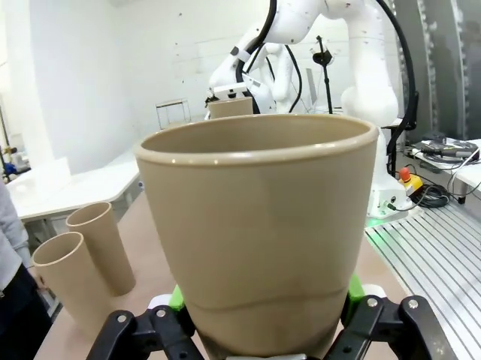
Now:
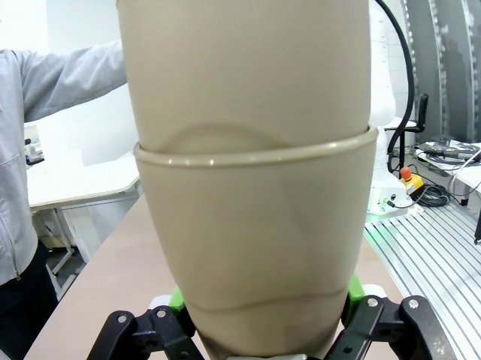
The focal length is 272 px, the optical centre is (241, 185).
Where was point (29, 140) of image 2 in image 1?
[15, 149]
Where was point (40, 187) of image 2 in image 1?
[28, 197]
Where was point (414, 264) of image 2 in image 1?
[419, 269]
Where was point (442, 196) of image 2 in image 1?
[442, 196]
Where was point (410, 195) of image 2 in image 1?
[410, 196]
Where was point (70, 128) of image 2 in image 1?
[56, 136]
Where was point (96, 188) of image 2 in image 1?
[84, 198]
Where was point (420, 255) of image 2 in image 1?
[425, 259]
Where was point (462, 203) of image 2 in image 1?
[460, 202]
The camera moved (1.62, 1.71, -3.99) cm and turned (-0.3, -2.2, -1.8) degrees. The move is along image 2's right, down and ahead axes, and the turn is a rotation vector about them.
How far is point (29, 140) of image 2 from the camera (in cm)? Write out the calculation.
Match in image 1: (15, 149)
Lens distortion: too large to triangulate
Depth ≈ 199.1 cm
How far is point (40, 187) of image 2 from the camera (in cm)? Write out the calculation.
Match in image 1: (28, 197)
Lens distortion: too large to triangulate
Depth ≈ 117.3 cm
